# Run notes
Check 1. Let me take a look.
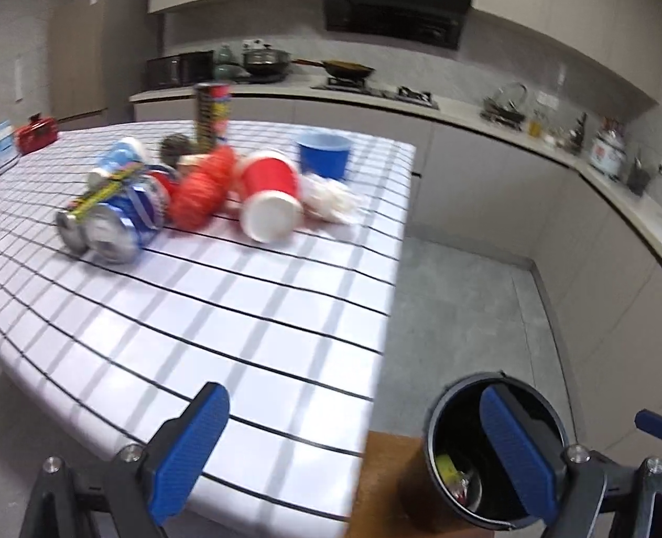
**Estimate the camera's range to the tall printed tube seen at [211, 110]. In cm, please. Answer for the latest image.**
Around 34.7 cm

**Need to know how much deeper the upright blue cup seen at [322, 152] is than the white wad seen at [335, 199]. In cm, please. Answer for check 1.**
Around 6.4 cm

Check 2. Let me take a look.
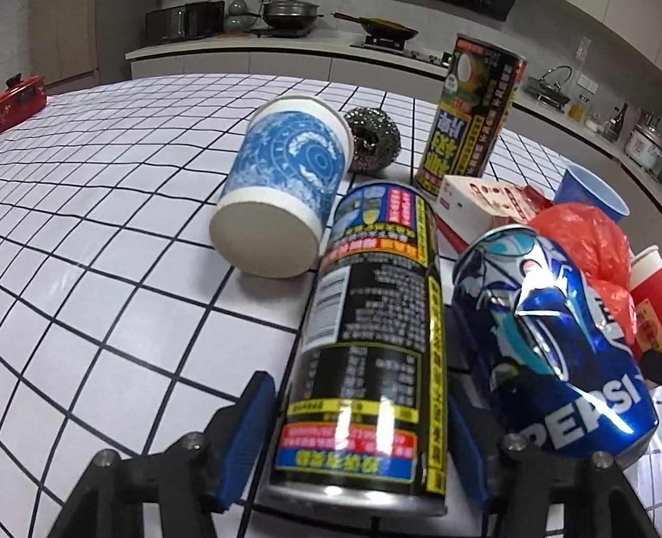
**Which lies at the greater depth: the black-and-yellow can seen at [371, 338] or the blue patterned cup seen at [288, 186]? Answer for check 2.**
The blue patterned cup

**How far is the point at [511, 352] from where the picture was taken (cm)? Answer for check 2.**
Around 9.2 cm

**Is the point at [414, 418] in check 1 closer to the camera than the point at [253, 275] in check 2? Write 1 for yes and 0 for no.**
0

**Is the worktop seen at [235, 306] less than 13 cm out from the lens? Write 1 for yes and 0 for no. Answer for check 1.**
0

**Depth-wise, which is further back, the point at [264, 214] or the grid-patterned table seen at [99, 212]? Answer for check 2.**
The grid-patterned table seen at [99, 212]

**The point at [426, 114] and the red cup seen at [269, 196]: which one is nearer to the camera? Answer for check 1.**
The red cup seen at [269, 196]

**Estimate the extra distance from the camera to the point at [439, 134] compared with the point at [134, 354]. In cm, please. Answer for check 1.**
Around 129.7 cm

